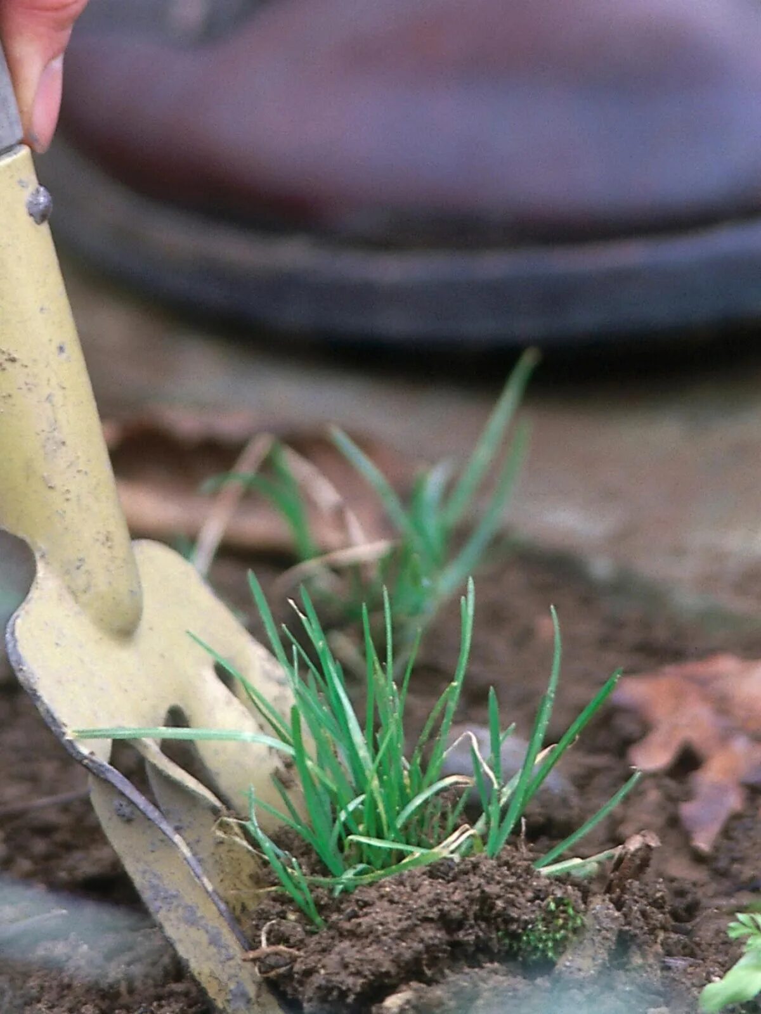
Depth reading at the clump of green grass @ <378, 762>? (in mm) Leave out the unit.
=> 286
Is the green grass blade @ <534, 743> located more distant from the camera compared to the dead leaf on ground @ <216, 450>? Return a boolean.
=> False
Say how far the green grass blade @ <534, 743> is from the dead leaf on ground @ <216, 450>. (in mm) Leave out the unit.
=> 223
How far off is the spot at pixel <327, 595> from whoever took this picture? (in mm) Leave out the unit.
=> 411
